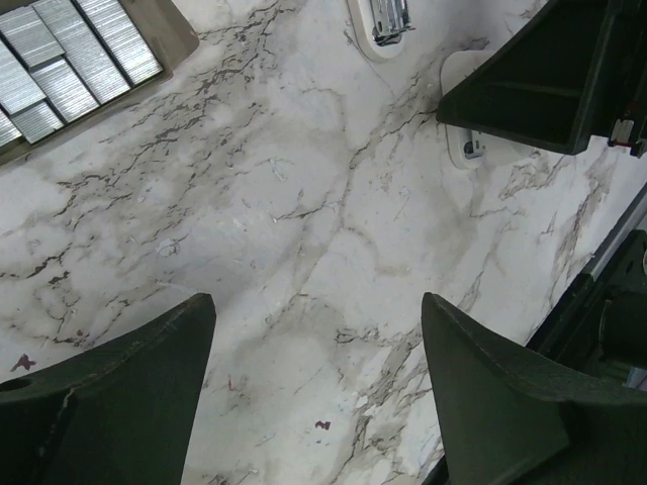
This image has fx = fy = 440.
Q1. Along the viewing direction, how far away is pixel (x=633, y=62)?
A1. ~17.8 centimetres

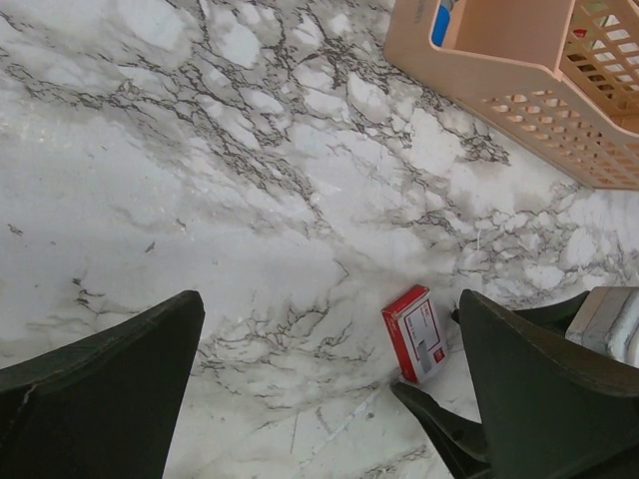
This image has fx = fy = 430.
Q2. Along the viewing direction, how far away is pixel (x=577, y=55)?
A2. ~36.7 centimetres

